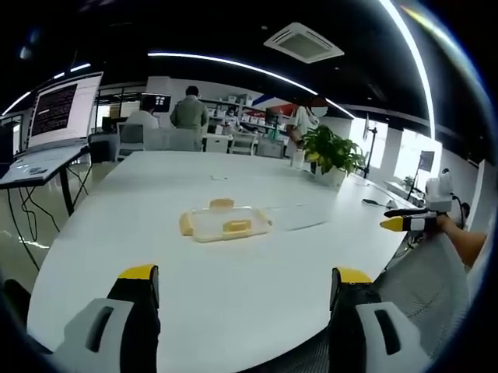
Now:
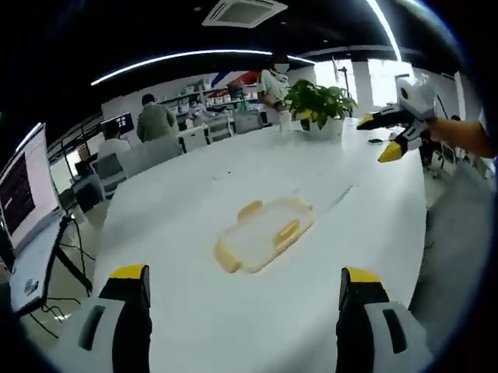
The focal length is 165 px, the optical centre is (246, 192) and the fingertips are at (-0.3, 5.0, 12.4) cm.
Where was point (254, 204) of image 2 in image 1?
[227, 201]
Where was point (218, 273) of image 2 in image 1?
[174, 233]
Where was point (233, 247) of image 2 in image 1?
[193, 218]
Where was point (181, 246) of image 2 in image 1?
[159, 208]
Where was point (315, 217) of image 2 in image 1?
[271, 230]
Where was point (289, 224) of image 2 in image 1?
[241, 221]
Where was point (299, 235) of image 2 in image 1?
[250, 234]
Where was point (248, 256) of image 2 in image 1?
[202, 231]
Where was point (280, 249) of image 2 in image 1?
[228, 236]
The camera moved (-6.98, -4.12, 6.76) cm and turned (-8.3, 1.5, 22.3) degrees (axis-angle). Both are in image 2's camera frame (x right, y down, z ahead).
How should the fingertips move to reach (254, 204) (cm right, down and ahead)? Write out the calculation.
In image 1: (227, 201)
Lens distortion: small
With the camera's turn undone = (227, 201) rotated by (8.3, -1.5, -22.3) degrees = (223, 185)
Parallax in x = 223 - 254 = -31 px
Pixels from centre = 223 - 246 = -23 px
Depth = (focal length × move right - pixels from centre × move ahead) / parallax = (165 × (-6.98) - (-23) × 6.76) / (-31) = (-1151.7 - (-155.48)) / (-31) = -996.22 / (-31) = 32.1 cm
Right of the camera ≈ 1.7 cm
Down from the camera ≈ 2.4 cm
Offset = (right, down, depth) - fingertips = (1.7, 2.4, 32.1) - (-0.3, 5.0, 12.4) = (2.0, -2.6, 19.7) cm
Between the fingers? no
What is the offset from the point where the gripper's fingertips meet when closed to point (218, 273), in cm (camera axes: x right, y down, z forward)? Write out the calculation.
In image 1: (174, 233)
Lens distortion: small
With the camera's turn undone = (174, 233) rotated by (8.3, -1.5, -22.3) degrees = (188, 233)
Parallax in y = 233 - 273 = -40 px
Pixels from centre = 233 - 192 = 41 px
Depth = (focal length × move down - pixels from centre × move ahead) / parallax = (165 × (-4.12) - 41 × 6.76) / (-40) = (-679.8 - 277.16) / (-40) = -956.96 / (-40) = 23.9 cm
Right of the camera ≈ -4.5 cm
Down from the camera ≈ 12.9 cm
Offset = (right, down, depth) - fingertips = (-4.5, 12.9, 23.9) - (-0.3, 5.0, 12.4) = (-4.2, 7.9, 11.5) cm
Between the fingers? no
